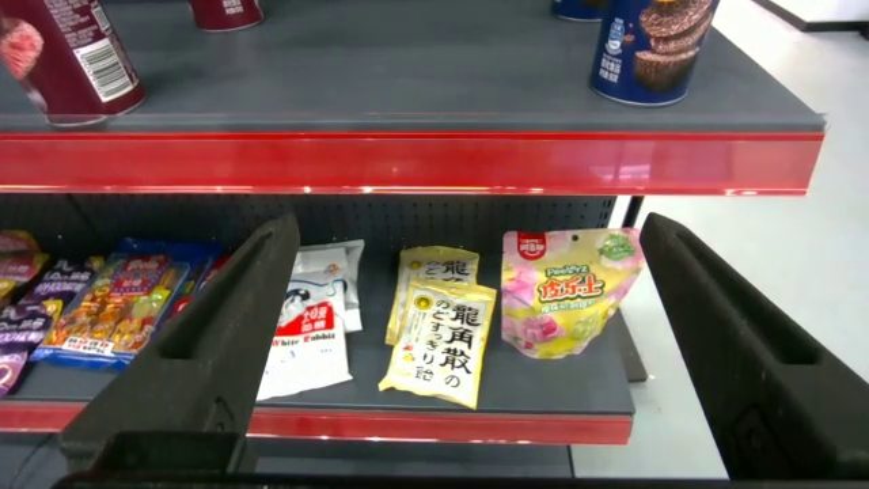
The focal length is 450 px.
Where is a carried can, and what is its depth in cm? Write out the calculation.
Position in the image: (653, 29)
Edge pixels: (601, 36), (697, 57)
Size in pixels = √((697 - 601)² + (57 - 36)²) = 98 px
True size ≈ 6.3 cm
Distance from the camera = focal length × true size / size in pixels = 450 × 6.3 / 98 = 28.9 cm
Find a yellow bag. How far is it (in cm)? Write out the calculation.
Position in the image: (436, 364)
Edge pixels: (402, 332), (484, 348)
Size in pixels = √((484 - 402)² + (348 - 332)²) = 84 px
True size ≈ 12.2 cm
Distance from the camera = focal length × true size / size in pixels = 450 × 12.2 / 84 = 65.4 cm
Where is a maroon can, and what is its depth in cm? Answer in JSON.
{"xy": [61, 49], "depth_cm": 26.9}
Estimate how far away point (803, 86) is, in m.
2.368
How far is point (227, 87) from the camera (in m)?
0.338
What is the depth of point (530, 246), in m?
0.546
